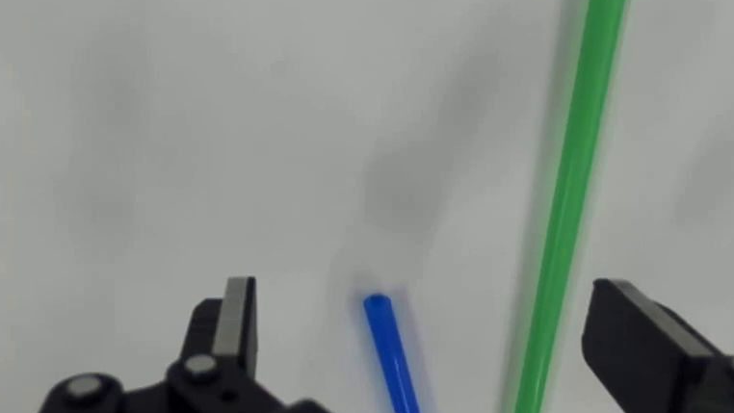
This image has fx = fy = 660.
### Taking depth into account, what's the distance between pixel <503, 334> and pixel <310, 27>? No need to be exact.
11 cm

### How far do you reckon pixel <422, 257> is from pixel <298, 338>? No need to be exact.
5 cm

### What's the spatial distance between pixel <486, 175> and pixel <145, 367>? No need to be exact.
12 cm

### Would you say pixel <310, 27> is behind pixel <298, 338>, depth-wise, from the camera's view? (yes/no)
no

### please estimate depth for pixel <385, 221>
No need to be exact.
19 cm

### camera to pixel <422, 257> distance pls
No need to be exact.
20 cm

